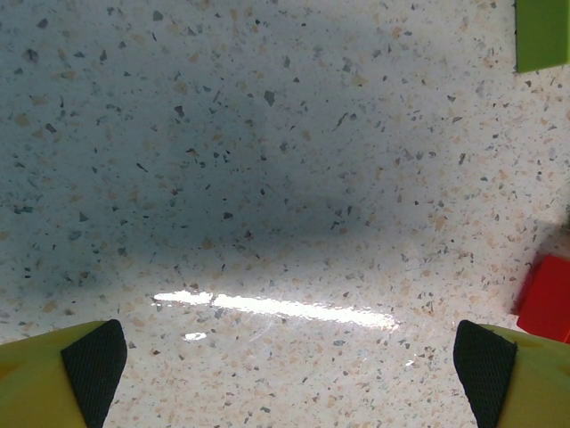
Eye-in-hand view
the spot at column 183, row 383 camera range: 0.12 m
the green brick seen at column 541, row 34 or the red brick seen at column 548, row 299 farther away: The red brick
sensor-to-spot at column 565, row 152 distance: 0.13 m
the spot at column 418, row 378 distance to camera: 0.14 m
